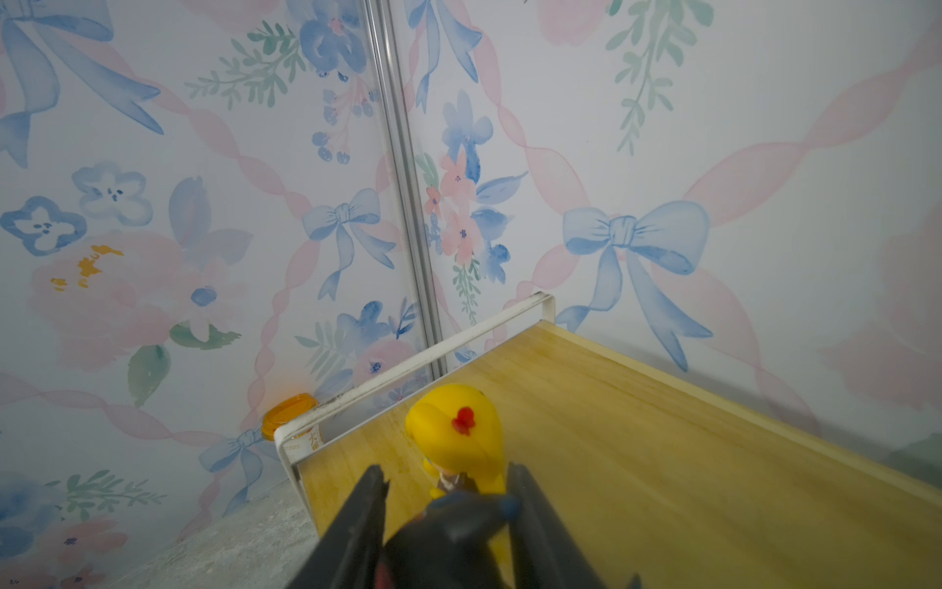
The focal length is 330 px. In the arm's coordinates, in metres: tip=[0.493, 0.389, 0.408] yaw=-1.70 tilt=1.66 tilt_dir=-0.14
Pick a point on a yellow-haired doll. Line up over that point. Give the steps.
Yellow-haired doll: at (453, 424)
Going straight down, the gripper lands: below the image
Offset right in the image ≈ 0.000 m
Offset up in the image ≈ 0.022 m
Image right, in the arm's axes = (cos(yaw), sin(yaw)) = (cos(-1.70), sin(-1.70)) = (-0.129, -0.992)
Image up, in the arm's axes = (-sin(yaw), cos(yaw)) = (0.992, -0.129)
Move = offset right * image right + offset up * image up = 0.000 * (-0.129, -0.992) + 0.022 * (0.992, -0.129) = (0.022, -0.003) m
Target = tip + move = (0.493, 0.389) + (0.022, -0.003) = (0.515, 0.386) m
Length of the move = sqrt(0.022^2 + (-0.003)^2) = 0.022 m
Lined up already (within 0.02 m)? 0.022 >= 0.02, so no
